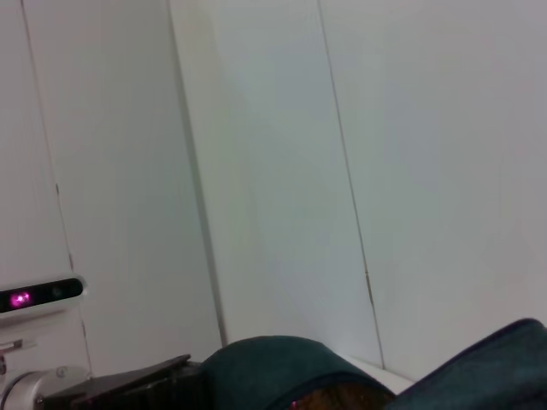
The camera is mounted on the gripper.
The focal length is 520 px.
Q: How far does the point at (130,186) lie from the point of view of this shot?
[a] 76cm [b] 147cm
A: b
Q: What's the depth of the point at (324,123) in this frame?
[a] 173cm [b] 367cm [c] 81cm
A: c
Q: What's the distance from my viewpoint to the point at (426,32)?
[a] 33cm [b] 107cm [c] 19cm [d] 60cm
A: d
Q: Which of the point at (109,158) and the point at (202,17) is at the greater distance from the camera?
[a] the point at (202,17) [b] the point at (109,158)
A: b
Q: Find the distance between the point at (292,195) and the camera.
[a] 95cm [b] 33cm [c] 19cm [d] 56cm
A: a
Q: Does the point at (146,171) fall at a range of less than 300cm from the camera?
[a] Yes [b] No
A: a
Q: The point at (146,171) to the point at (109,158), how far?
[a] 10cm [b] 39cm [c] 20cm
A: a
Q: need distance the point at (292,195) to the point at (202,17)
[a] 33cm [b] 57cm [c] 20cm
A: b
